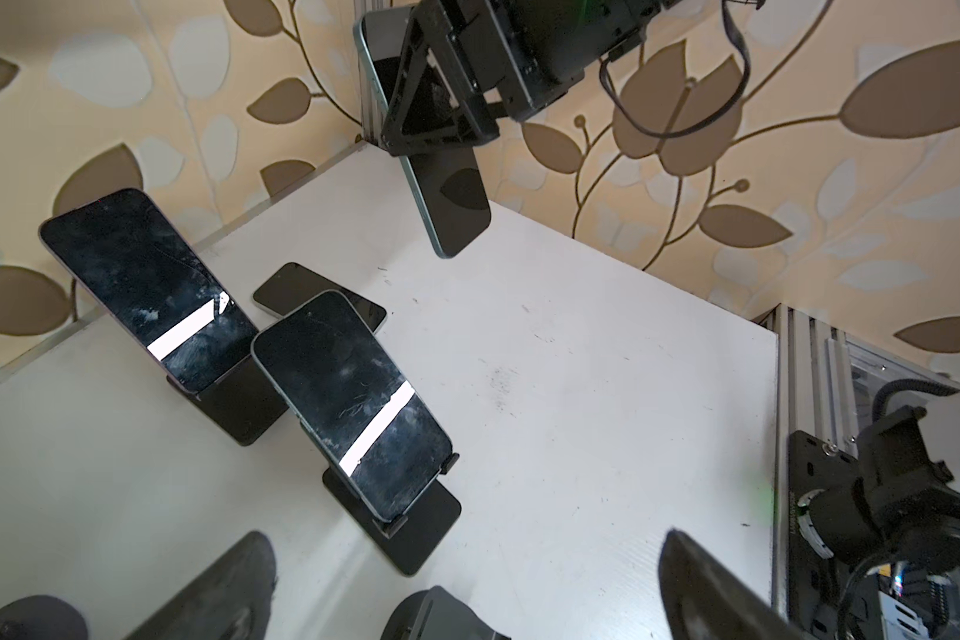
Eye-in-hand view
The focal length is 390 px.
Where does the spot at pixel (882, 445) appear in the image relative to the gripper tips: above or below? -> above
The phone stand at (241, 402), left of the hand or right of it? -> left
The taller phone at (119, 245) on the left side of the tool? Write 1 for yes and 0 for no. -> 1
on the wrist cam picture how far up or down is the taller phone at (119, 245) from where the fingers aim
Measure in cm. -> 0.9 up
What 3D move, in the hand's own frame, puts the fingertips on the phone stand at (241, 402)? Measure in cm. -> 21.9 left, 14.4 down, 25.4 forward
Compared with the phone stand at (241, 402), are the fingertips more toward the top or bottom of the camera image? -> bottom
